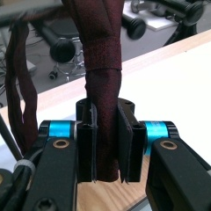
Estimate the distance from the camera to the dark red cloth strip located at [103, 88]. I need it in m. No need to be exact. 0.09
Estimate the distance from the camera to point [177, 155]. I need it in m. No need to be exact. 0.07
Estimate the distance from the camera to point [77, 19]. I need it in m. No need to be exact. 0.08
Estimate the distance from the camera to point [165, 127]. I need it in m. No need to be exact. 0.08
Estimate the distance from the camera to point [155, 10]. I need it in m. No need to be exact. 2.27
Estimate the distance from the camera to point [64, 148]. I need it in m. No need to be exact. 0.07
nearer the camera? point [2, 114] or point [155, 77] point [2, 114]
